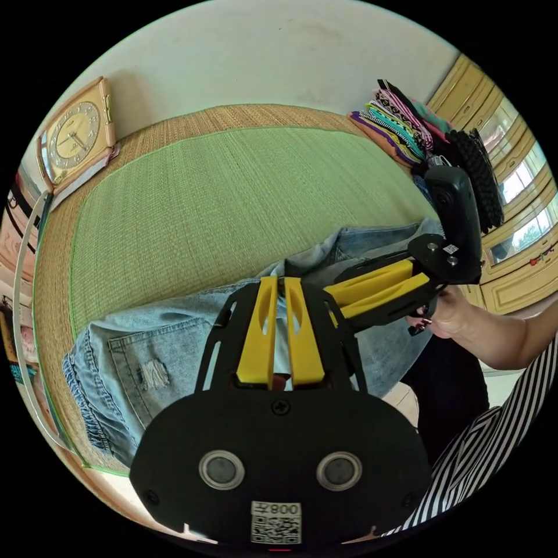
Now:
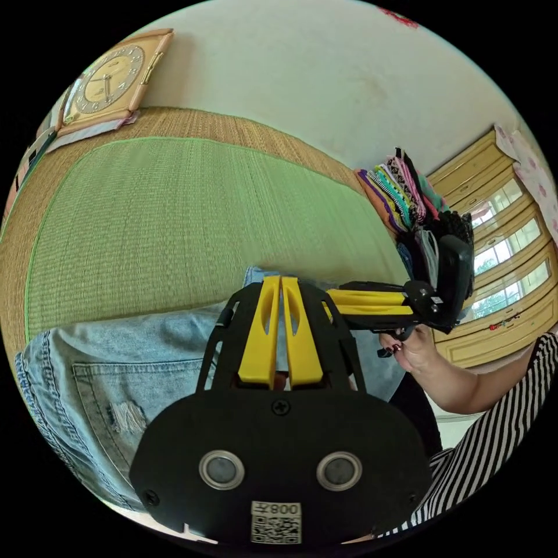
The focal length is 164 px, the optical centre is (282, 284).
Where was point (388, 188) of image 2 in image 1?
[386, 122]
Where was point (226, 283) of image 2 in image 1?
[223, 246]
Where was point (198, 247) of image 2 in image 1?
[195, 225]
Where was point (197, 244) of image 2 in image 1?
[194, 224]
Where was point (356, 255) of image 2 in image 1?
[360, 193]
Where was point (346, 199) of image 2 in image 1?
[341, 143]
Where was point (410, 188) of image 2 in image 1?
[406, 115]
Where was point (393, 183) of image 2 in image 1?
[389, 116]
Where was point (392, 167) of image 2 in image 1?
[381, 100]
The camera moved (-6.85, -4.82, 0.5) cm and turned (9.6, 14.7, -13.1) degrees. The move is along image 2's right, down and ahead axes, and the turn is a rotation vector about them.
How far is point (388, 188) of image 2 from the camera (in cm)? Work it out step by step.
Same point in image 1: (386, 122)
Lens distortion: too large to triangulate
Estimated depth ≈ 70.3 cm
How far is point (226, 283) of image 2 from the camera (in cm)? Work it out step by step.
Same point in image 1: (223, 246)
Lens distortion: small
Without the rotation = (223, 246) rotated by (-9.6, -14.7, 13.1) degrees = (181, 252)
Parallax in x = 181 − 226 = -45 px
Pixels from centre = 181 − 282 = -101 px
Depth = (focal length × move right − pixels from centre × move ahead) / parallax = (164 × (-6.85) − (-101) × 0.5) / (-45) = (-1123.4 − (-50.5)) / (-45) = -1072.9 / (-45) = 23.8 cm
